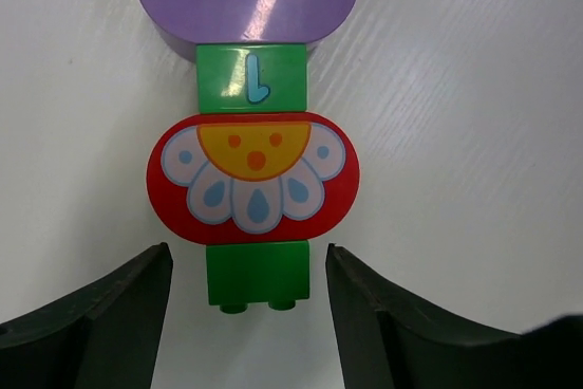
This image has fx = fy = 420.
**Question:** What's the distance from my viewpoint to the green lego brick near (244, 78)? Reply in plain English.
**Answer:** It's roughly 117 mm from the lens.

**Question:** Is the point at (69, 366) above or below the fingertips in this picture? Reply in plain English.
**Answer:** In the picture, the point at (69, 366) is below the fingertips.

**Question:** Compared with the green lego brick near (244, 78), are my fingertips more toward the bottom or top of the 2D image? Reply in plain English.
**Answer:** The fingertips are closer to the bottom edge than the green lego brick near (244, 78).

